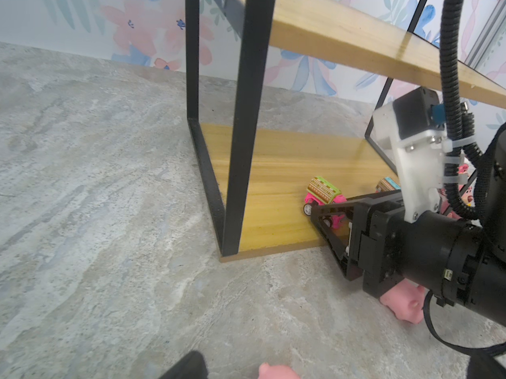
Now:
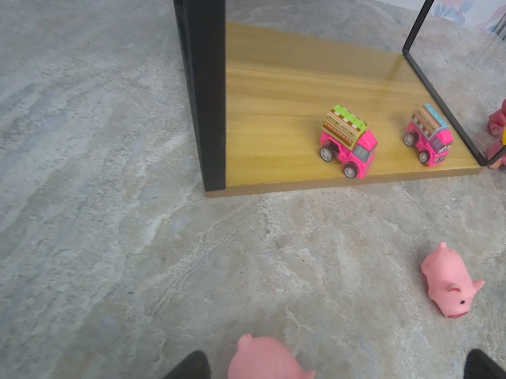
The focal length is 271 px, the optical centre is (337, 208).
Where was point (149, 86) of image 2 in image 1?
[170, 179]
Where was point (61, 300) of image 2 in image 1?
[114, 351]
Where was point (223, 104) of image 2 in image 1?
[245, 193]
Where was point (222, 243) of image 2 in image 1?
[235, 297]
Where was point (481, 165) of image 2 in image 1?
hidden
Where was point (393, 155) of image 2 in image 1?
hidden
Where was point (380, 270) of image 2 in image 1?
[363, 310]
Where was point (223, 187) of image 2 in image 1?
[235, 252]
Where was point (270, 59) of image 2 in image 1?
[262, 151]
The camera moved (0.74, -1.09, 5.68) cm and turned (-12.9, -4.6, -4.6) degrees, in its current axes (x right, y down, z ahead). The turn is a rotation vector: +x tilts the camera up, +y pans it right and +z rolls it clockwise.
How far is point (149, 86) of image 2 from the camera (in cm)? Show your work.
In image 1: (170, 179)
Lens distortion: small, but non-square pixels can throw off triangulation
Depth ~ 21.6 cm
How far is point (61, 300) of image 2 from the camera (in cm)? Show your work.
In image 1: (114, 351)
Lens distortion: small, but non-square pixels can throw off triangulation
Depth ~ 13.2 cm
